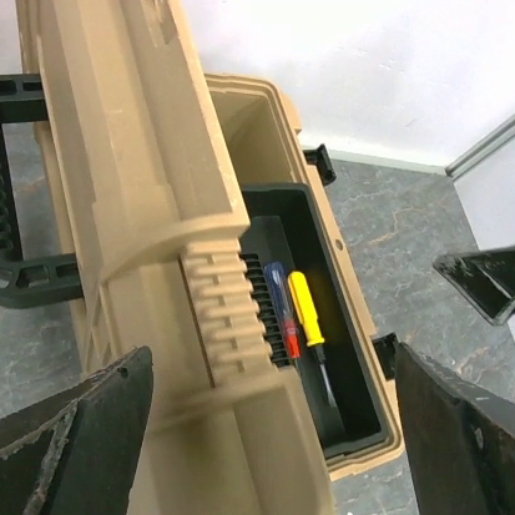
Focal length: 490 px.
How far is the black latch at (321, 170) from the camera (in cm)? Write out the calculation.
Physical span ≈ 4.9 cm
Opposite edges: (314, 150), (327, 185)
Apparent span = √((327 − 314)² + (185 − 150)²) = 37 px
Distance = focal length × physical span / apparent span = 490 × 4.9 / 37 = 64.9 cm
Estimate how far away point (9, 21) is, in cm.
52.5
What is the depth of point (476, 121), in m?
0.915
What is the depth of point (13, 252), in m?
0.255
